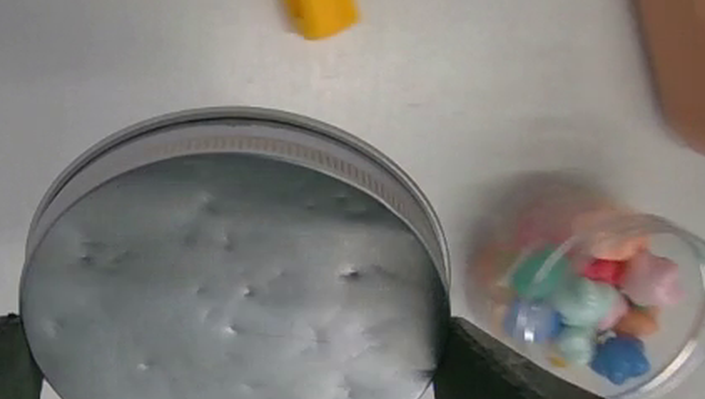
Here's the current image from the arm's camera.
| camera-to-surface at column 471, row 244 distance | 33 centimeters. |
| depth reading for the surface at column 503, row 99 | 32 centimeters. |
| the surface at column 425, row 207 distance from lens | 15 centimeters. |
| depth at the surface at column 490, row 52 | 31 centimeters. |
